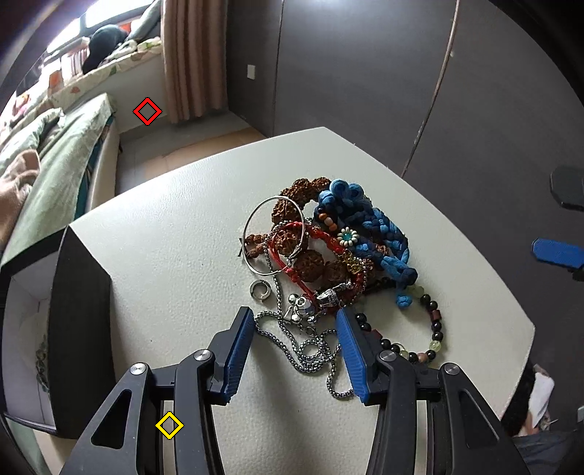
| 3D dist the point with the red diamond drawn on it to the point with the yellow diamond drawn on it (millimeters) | 1724 |
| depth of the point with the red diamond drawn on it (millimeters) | 1062 |
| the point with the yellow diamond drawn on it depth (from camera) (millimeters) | 81 |
